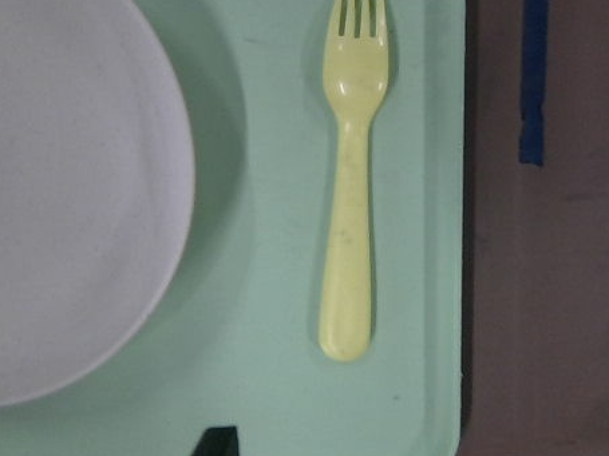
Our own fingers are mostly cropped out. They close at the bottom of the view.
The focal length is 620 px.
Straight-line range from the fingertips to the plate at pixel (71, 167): 19.9 centimetres.
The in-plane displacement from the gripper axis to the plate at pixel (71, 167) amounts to 14.6 centimetres left and 6.9 centimetres up.
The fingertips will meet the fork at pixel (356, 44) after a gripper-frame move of 2.2 centimetres left, 12.0 centimetres up and 10.5 centimetres forward.
